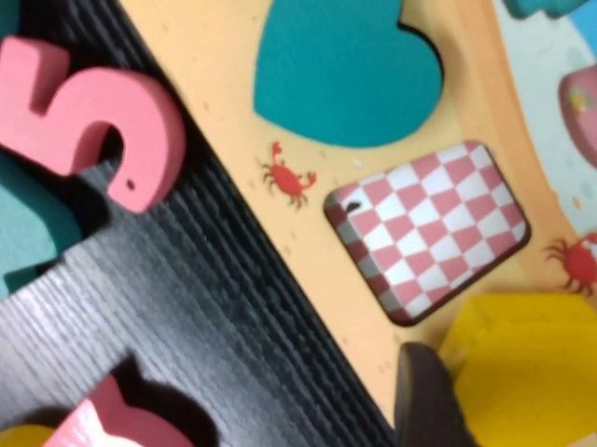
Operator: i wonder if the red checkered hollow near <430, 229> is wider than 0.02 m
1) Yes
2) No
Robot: 1)
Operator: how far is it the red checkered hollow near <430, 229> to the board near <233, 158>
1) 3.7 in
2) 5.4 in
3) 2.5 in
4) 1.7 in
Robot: 4)
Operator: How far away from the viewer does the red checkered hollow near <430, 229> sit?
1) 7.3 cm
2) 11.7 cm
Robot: 2)
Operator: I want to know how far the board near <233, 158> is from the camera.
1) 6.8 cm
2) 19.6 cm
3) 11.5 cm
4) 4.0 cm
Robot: 3)
